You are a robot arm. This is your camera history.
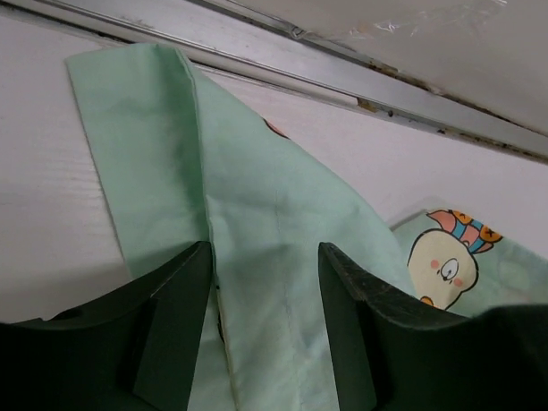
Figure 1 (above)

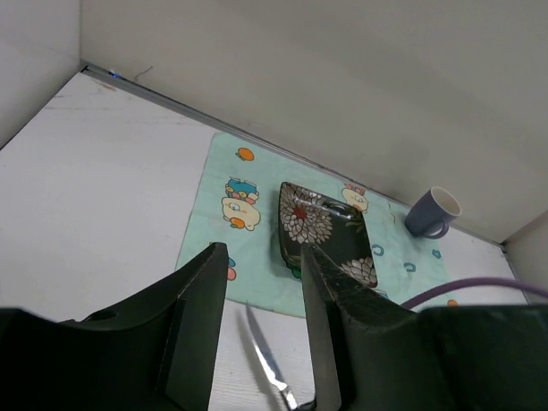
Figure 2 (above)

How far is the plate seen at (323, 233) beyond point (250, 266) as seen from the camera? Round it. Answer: Compared with point (250, 266), the plate seen at (323, 233) is farther from the lens by 11 centimeters.
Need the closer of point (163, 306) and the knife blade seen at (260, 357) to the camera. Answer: For point (163, 306) versus the knife blade seen at (260, 357), closer to the camera is point (163, 306).
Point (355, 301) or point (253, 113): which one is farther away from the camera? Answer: In this photo, of point (355, 301) and point (253, 113), the more distant one is point (253, 113).
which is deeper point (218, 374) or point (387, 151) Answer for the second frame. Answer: Of point (218, 374) and point (387, 151), the one with the larger depth is point (387, 151).
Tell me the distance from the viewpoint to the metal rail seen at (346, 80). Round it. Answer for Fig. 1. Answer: The z-distance from the camera to the metal rail seen at (346, 80) is 20 centimeters.
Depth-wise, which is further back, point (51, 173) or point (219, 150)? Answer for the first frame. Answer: From the camera's viewpoint, the farther of point (51, 173) and point (219, 150) is point (219, 150).
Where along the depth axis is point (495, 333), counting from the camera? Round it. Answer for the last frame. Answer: The range from the camera to point (495, 333) is 3 centimeters.
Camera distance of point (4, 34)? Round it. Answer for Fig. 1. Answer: The z-distance from the camera to point (4, 34) is 12 centimeters.
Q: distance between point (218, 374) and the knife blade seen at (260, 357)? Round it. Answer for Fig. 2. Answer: A straight line from point (218, 374) to the knife blade seen at (260, 357) would be 6 centimeters long.
